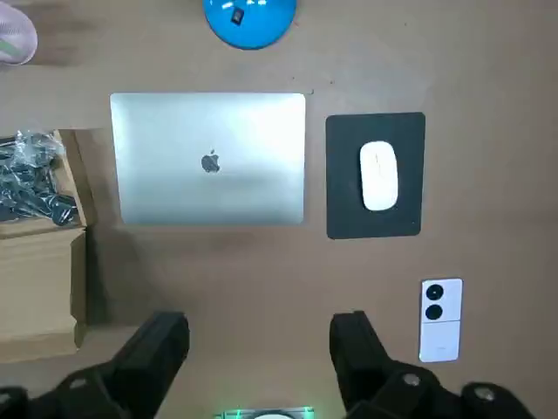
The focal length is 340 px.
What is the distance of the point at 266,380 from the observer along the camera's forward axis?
644mm

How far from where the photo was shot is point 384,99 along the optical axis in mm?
540

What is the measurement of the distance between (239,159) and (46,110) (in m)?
0.314

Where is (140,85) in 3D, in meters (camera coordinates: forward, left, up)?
(0.525, 0.221, 0.200)

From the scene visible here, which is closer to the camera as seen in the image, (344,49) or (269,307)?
(344,49)

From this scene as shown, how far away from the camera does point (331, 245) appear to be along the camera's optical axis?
1.935 feet

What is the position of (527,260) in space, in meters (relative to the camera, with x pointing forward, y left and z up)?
(0.604, -0.445, -0.086)

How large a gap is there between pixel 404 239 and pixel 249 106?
0.347m

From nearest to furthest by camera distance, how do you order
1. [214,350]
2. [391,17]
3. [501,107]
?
[391,17] < [501,107] < [214,350]

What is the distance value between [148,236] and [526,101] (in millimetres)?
666

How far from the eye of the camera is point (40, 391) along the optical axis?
63.6 centimetres

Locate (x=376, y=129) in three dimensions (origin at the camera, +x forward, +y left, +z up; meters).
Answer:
(0.549, -0.154, 0.136)

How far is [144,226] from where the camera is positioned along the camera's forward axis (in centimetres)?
57.3

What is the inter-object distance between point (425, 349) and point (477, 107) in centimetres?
44.3

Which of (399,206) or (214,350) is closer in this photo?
(399,206)

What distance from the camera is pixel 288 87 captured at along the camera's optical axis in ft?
1.747

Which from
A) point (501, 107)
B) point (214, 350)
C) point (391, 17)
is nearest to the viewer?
point (391, 17)

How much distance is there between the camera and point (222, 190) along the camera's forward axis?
1.832 ft

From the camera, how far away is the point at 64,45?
51.1 centimetres

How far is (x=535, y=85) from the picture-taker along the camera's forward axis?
541 mm

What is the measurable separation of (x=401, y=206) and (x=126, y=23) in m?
0.524

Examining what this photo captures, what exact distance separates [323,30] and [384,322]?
0.513 m
